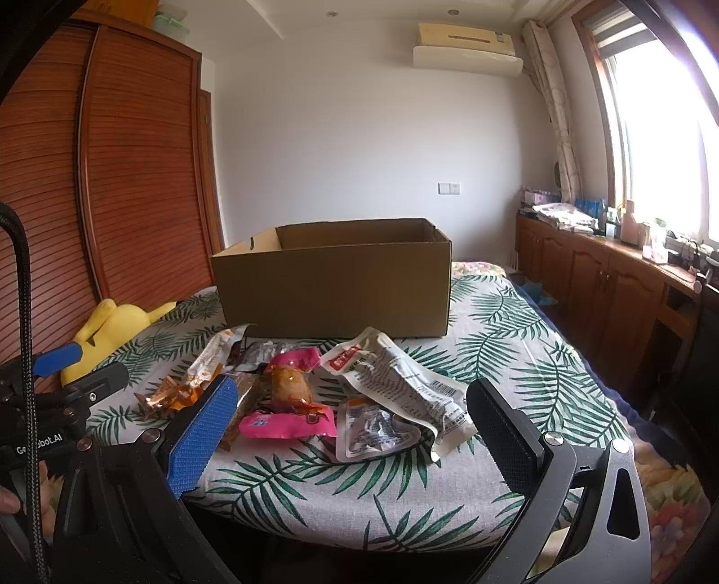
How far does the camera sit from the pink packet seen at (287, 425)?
about 194 millimetres
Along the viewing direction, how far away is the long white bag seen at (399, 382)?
about 233 millimetres
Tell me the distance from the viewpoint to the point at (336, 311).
about 342 millimetres
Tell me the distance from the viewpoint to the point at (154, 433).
about 62 millimetres
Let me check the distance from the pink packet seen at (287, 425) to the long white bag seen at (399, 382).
about 102 millimetres
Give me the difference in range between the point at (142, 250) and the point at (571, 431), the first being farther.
about 689 millimetres
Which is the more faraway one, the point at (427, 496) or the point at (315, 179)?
the point at (315, 179)
